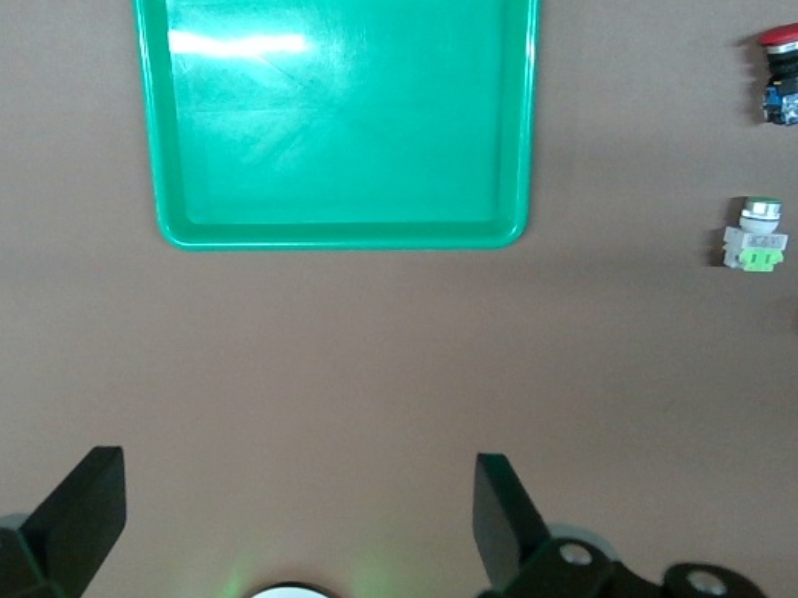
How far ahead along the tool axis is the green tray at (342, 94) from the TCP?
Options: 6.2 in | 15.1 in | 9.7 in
15.1 in
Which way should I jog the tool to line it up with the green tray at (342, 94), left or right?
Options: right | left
right
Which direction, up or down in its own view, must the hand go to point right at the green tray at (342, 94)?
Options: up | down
up
